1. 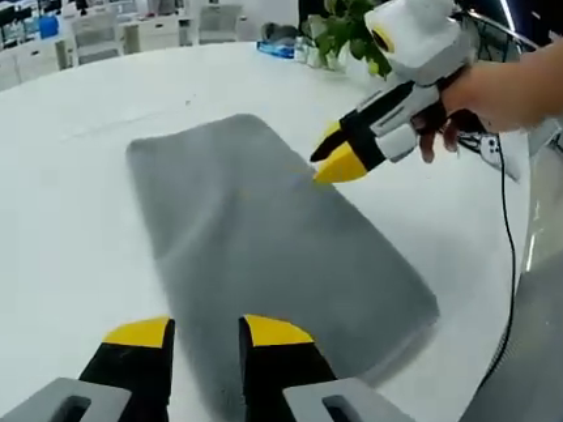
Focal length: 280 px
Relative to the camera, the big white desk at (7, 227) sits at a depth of 7 in.
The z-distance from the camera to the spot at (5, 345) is 4 in.
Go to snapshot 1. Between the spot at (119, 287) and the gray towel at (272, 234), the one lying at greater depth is the gray towel at (272, 234).
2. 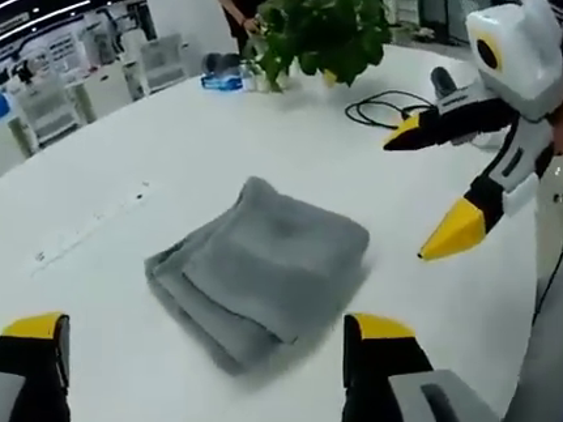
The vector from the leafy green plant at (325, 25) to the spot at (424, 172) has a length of 15 in.
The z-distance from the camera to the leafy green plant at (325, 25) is 20 in.
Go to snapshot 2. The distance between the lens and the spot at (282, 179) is 17 in.
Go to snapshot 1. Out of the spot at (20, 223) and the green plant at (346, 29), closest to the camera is the spot at (20, 223).
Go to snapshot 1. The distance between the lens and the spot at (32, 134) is 13 in.
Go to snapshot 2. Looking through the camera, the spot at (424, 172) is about 17 in away.
